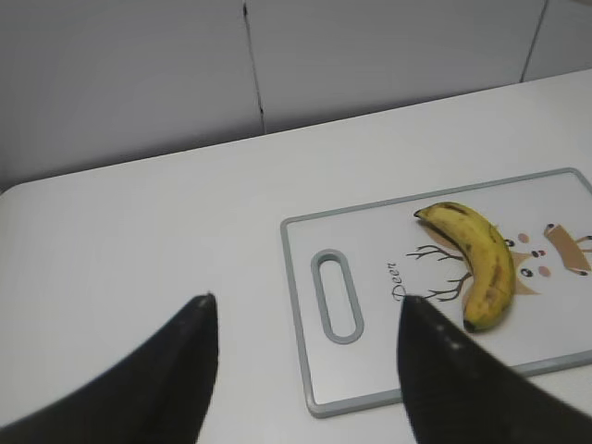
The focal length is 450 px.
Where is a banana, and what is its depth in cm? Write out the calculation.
Pixel: (477, 240)
Opposite edges: (447, 201), (501, 319)
Size in the image = √((501 − 447)² + (319 − 201)²) = 130 px
True size ≈ 13.3 cm
Depth = focal length × true size ÷ size in the image = 450 × 13.3 ÷ 130 = 46.0 cm
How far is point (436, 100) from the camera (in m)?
0.664
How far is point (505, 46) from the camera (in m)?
0.628
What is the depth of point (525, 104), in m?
0.630
